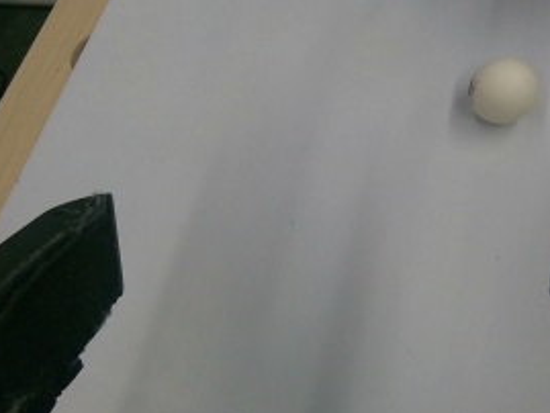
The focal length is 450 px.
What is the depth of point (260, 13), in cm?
38.9
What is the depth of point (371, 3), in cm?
36.3
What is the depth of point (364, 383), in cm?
25.0
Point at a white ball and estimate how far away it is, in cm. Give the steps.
Position in the image: (501, 90)
Opposite edges: (502, 60), (502, 123)
Span in the image = 123 − 60 = 63 px
Real span ≈ 3.8 cm
Depth = focal length × real span ÷ span in the image = 450 × 3.8 ÷ 63 = 27.1 cm
